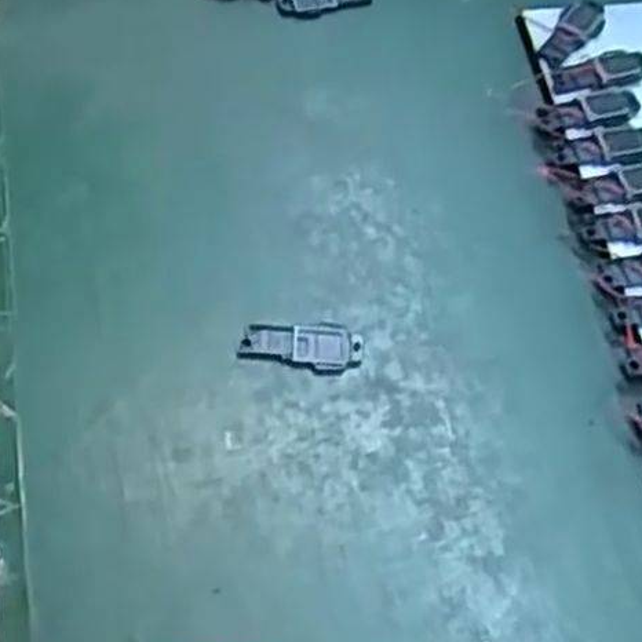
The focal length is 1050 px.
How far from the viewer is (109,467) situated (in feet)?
1.05

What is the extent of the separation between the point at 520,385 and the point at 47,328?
15.7cm

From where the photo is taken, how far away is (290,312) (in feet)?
1.17

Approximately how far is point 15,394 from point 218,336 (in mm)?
69

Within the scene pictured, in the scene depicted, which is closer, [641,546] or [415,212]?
[641,546]

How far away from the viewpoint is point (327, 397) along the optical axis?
344 millimetres

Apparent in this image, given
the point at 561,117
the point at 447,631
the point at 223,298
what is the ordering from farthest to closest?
the point at 561,117, the point at 223,298, the point at 447,631

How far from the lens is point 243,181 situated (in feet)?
1.27

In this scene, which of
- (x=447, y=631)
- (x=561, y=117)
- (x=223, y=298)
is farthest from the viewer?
(x=561, y=117)

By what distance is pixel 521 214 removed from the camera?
383 millimetres

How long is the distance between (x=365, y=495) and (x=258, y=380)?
0.161 ft

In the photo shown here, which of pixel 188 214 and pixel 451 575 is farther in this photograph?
pixel 188 214

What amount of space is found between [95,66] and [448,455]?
20.5 cm

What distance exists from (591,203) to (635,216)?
0.01 meters

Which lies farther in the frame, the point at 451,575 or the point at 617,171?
the point at 617,171

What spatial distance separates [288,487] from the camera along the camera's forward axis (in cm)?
32.6

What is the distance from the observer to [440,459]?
338 millimetres

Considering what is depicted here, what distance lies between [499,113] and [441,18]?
0.188ft

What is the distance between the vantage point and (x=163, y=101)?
1.332 ft

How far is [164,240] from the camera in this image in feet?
1.22

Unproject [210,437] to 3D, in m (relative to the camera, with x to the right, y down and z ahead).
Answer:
(-0.035, 0.036, 0.331)

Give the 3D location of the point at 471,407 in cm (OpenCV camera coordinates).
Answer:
(4.8, 2.7, 34.7)

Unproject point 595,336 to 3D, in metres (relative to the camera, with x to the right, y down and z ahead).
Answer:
(0.091, 0.005, 0.365)
